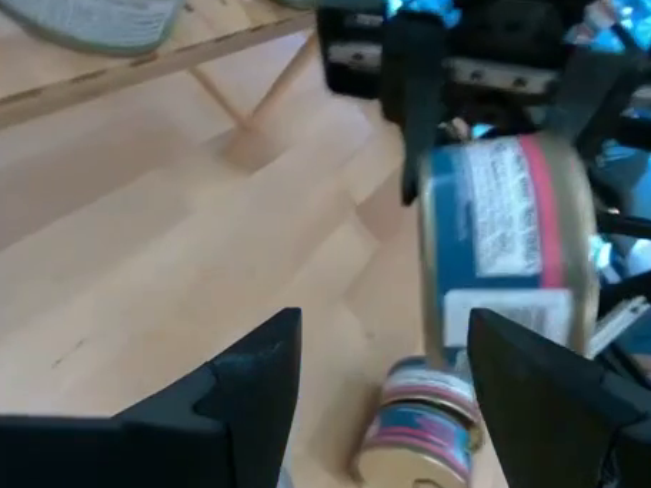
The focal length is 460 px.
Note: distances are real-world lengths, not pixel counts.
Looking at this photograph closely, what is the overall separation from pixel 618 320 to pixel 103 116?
66.3cm

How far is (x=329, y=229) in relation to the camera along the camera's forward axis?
47.1cm

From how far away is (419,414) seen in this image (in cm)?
33.5

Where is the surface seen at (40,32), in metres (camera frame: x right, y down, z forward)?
(-0.100, -0.075, 0.162)

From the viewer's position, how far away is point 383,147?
2.000 feet

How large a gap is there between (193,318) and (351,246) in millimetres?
199

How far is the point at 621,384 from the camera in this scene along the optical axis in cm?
6.9

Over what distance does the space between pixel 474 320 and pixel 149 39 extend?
0.158m

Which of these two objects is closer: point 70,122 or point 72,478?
point 72,478

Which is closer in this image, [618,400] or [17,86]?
[618,400]

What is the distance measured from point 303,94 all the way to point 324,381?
1.106 ft

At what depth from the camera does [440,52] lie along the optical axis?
20.8cm

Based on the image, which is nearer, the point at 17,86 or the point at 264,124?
the point at 17,86

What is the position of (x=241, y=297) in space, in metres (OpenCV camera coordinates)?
(-0.067, 0.043, 0.370)

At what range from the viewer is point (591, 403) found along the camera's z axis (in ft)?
0.205

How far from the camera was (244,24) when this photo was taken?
9.51 inches

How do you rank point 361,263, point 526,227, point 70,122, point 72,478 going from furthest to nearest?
1. point 361,263
2. point 70,122
3. point 526,227
4. point 72,478

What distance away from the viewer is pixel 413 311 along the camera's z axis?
0.496 meters

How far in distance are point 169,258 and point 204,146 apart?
0.402 ft

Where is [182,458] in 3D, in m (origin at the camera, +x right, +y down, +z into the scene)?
(-0.016, 0.024, 0.052)

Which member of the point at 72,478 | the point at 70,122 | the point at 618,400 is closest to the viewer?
the point at 72,478

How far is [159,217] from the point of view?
0.356 m

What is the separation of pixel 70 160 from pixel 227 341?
0.173 metres
